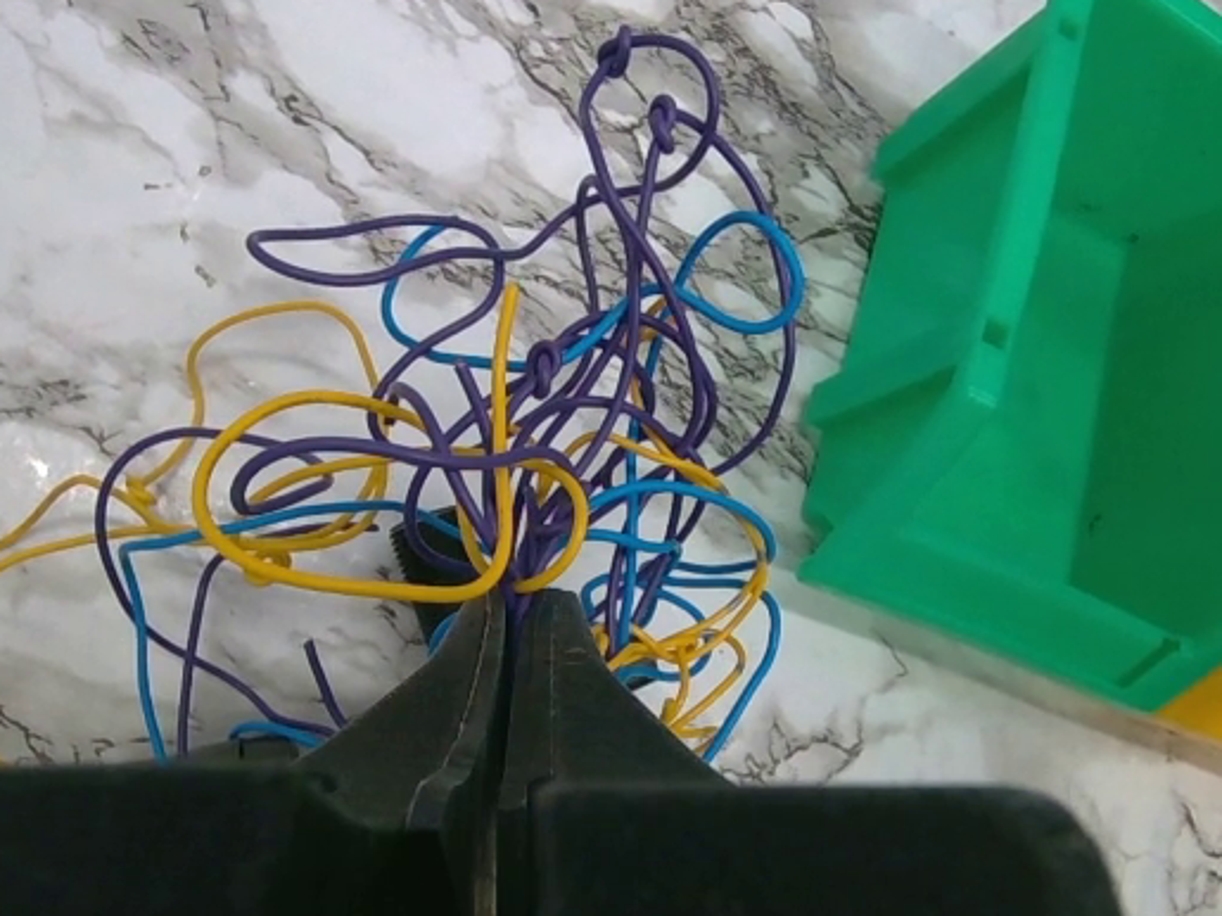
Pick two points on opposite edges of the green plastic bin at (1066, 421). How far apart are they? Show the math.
True size ≈ 18.4 cm
Opposite edges: (1020, 657), (1201, 3)
Size in pixels = √((1201 - 1020)² + (657 - 3)²) = 679 px
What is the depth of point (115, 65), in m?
0.23
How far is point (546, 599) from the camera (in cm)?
13.8
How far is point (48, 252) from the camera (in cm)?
22.2
